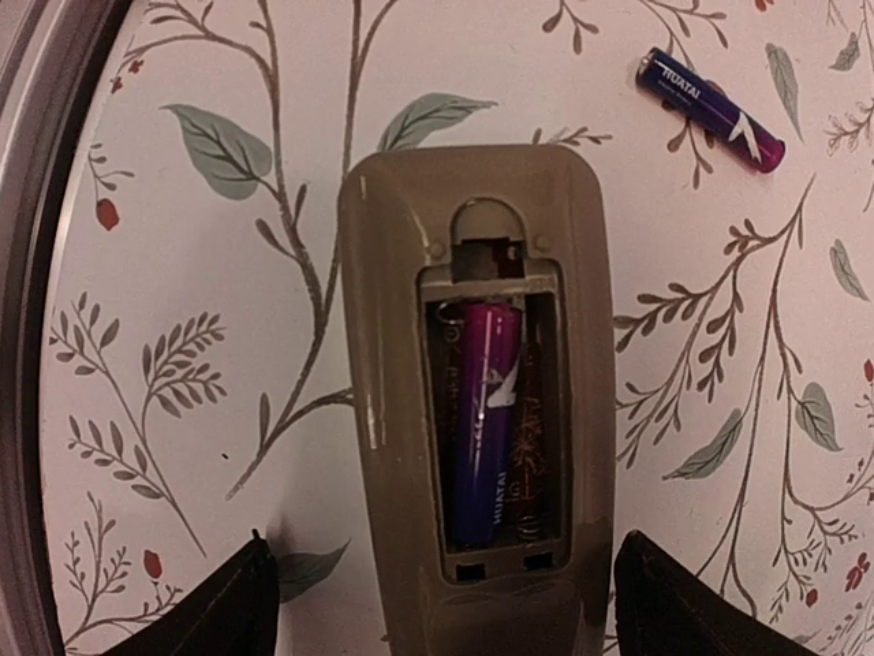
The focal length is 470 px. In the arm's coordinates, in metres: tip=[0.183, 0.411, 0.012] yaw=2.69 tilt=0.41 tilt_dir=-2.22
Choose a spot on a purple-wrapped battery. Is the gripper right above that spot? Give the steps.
Purple-wrapped battery: at (493, 324)
Spot straight below the gripper: (445, 562)
Offset right in the image ≈ 0.008 m
Offset up in the image ≈ 0.053 m
Image right, in the arm's axes = (cos(yaw), sin(yaw)) = (cos(2.69), sin(2.69)) = (-0.900, 0.436)
Image up, in the arm's axes = (-sin(yaw), cos(yaw)) = (-0.436, -0.900)
Move = offset right × image right + offset up × image up = 0.008 × (-0.900, 0.436) + 0.053 × (-0.436, -0.900) = (-0.030, -0.044) m
Goal = tip + move = (0.183, 0.411) + (-0.030, -0.044) = (0.153, 0.367) m
Distance to move = √((-0.030)² + (-0.044)²) = 0.053 m
Lined up (within 0.02 m)? 0.053 ≥ 0.02, so no
